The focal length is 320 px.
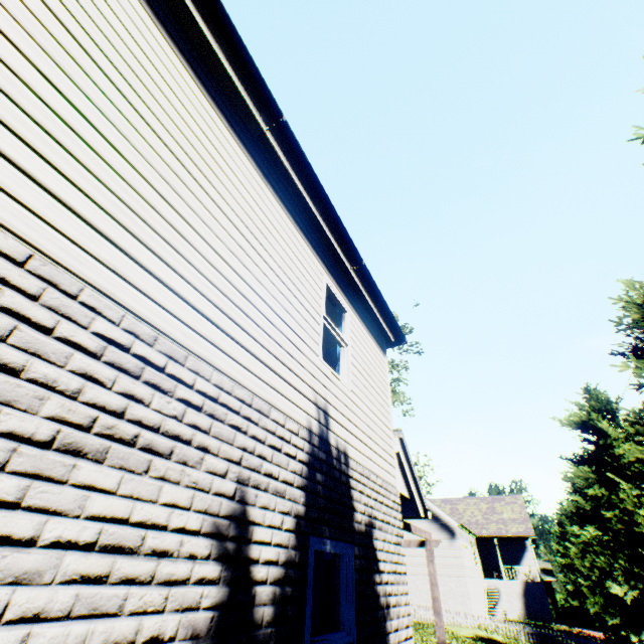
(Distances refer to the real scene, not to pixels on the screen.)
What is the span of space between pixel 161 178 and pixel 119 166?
35 cm

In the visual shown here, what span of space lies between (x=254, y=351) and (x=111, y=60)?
96.9 inches

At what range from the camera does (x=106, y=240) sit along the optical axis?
196 cm

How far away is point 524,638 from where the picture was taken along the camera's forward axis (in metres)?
19.5

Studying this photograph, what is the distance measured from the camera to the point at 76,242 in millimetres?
1800

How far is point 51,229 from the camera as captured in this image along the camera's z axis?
1.70 metres

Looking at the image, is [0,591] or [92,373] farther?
[92,373]

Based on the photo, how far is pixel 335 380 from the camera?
4.49 metres

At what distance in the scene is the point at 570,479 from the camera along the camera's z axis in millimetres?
23219

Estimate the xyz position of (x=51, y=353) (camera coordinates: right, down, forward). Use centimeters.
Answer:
(-130, 15, 155)

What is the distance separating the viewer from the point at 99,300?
1.83 metres

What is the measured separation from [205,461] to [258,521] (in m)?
0.72

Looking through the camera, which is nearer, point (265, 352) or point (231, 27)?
point (265, 352)

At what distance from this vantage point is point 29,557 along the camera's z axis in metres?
1.30

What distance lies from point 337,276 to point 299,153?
6.96 feet

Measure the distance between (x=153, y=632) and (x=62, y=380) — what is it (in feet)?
4.43

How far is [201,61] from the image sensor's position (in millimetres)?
3516

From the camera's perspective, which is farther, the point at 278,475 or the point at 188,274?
the point at 278,475

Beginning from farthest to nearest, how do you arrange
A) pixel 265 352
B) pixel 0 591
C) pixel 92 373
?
pixel 265 352 > pixel 92 373 > pixel 0 591

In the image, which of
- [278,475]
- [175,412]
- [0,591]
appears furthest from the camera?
[278,475]

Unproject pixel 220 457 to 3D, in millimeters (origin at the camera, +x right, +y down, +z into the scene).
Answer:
(-727, 973, 2314)

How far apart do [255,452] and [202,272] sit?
1544 mm

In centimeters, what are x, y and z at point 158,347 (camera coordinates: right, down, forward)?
(-106, 17, 209)
